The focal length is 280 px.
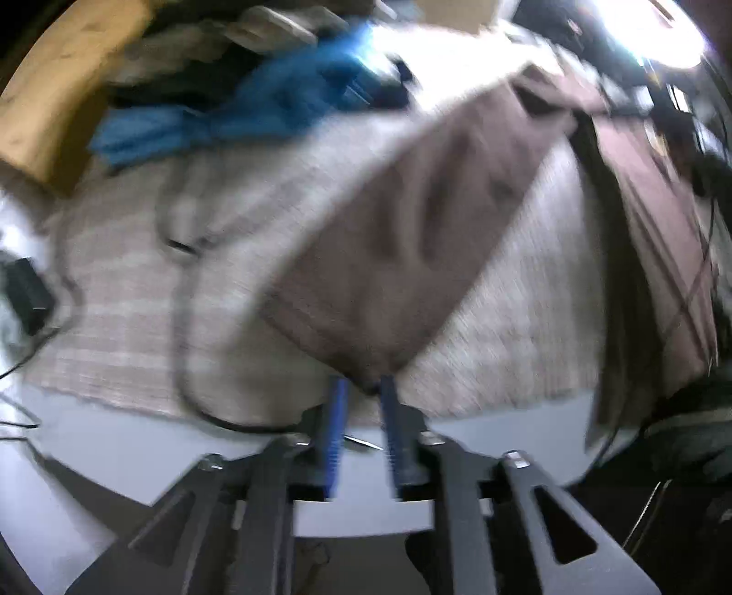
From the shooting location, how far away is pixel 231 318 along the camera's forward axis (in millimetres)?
157

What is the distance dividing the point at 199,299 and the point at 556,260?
25.5cm

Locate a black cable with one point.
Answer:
(183, 321)

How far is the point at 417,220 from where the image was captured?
0.169m

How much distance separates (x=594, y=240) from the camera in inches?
7.24

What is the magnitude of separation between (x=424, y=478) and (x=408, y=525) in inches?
4.26

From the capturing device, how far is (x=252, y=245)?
0.168 m

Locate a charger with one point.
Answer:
[27,292]

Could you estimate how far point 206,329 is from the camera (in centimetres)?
15.5

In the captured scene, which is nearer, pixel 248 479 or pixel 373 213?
pixel 248 479

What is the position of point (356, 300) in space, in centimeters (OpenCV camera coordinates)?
(-0.3, -0.4, 15.6)

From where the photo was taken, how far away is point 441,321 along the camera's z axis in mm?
158

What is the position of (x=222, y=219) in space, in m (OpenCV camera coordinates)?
(-0.097, -0.062, 0.172)

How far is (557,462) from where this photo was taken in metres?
0.141

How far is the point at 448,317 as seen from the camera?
0.160 meters

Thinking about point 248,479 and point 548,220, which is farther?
point 548,220

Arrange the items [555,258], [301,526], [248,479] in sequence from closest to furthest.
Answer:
[248,479] < [301,526] < [555,258]

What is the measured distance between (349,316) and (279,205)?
0.091 m

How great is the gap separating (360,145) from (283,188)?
6.9 cm
